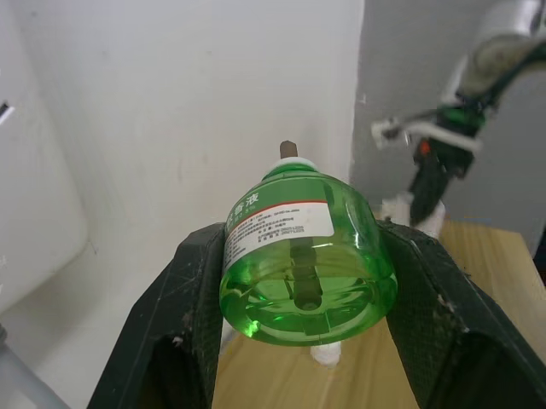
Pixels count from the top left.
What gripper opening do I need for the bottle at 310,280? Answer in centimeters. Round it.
5
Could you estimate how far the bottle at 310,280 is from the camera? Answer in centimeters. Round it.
7
